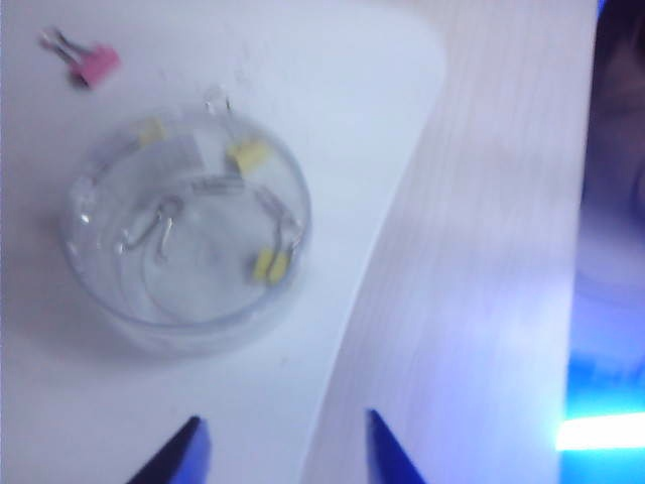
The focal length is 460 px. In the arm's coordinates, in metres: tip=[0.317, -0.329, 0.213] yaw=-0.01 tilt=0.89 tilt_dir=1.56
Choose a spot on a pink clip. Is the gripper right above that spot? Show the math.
Pink clip: pixel (94, 66)
Spot straight below the gripper: (305, 428)
Offset right in the picture ≈ -0.133 m
Offset up in the picture ≈ 0.196 m
Picture right, in the arm's axes = (cos(yaw), sin(yaw)) = (cos(-0.01), sin(-0.01)) = (1.000, -0.010)
Picture up, in the arm's axes = (-sin(yaw), cos(yaw)) = (0.010, 1.000)
Move = offset right × picture right + offset up × picture up = -0.133 × (1.000, -0.010) + 0.196 × (0.010, 1.000) = (-0.131, 0.197) m
New position = tip + move = (0.317, -0.329) + (-0.131, 0.197) = (0.186, -0.132) m
Length of the move = √((-0.131)² + 0.197²) = 0.237 m
Lined up (within 0.02 m)? 0.237 ≥ 0.02, so no
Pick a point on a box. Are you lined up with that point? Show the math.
Box: pixel (186, 232)
Spot straight below the gripper: (305, 428)
Offset right in the picture ≈ -0.069 m
Offset up in the picture ≈ 0.097 m
Picture right, in the arm's axes = (cos(yaw), sin(yaw)) = (cos(-0.01), sin(-0.01)) = (1.000, -0.010)
Picture up, in the arm's axes = (-sin(yaw), cos(yaw)) = (0.010, 1.000)
Move = offset right × picture right + offset up × picture up = -0.069 × (1.000, -0.010) + 0.097 × (0.010, 1.000) = (-0.068, 0.098) m
New position = tip + move = (0.317, -0.329) + (-0.068, 0.098) = (0.249, -0.231) m
Length of the move = √((-0.068)² + 0.098²) = 0.119 m
Lined up (within 0.02 m)? 0.119 ≥ 0.02, so no
